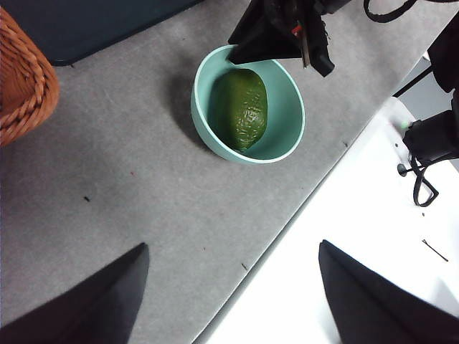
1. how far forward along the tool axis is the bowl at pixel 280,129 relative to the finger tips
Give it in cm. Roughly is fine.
24 centimetres.
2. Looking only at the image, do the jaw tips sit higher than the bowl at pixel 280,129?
Nope.
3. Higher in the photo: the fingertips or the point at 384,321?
The fingertips.
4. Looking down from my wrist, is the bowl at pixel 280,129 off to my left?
Nope.
